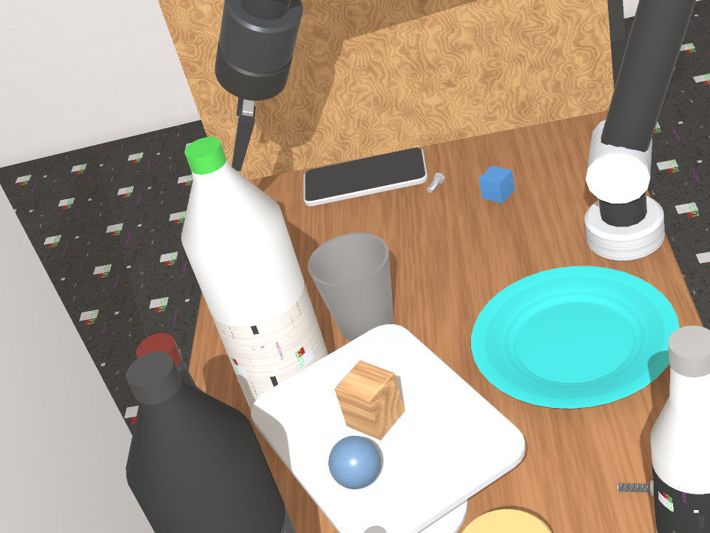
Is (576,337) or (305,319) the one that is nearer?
(305,319)

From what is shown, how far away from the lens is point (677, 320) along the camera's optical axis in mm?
977

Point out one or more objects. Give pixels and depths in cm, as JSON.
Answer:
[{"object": "bolt", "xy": [636, 488], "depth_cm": 85.3}, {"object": "phone", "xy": [364, 176], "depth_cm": 130.0}]

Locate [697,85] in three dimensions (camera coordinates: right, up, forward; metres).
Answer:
(0.984, 0.520, 2.976)

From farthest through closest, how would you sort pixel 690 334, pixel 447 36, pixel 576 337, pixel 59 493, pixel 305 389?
pixel 59 493 → pixel 447 36 → pixel 576 337 → pixel 305 389 → pixel 690 334

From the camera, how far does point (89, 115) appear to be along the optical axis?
11.270 ft

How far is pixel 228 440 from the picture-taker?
65.7cm

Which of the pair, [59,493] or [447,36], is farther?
[59,493]

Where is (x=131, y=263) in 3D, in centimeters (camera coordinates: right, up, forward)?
(-63.0, 0.7, 291.0)

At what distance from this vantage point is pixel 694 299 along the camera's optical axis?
7.586ft

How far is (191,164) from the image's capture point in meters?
0.826

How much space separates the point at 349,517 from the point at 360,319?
31.1cm

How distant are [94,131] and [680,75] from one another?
6.189 feet

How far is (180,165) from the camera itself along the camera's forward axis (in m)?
3.273

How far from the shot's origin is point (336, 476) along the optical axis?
2.524 feet

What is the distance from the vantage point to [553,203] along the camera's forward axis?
118.6 centimetres

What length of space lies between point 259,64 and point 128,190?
2313 mm

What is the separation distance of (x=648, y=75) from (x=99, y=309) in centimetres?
207.9
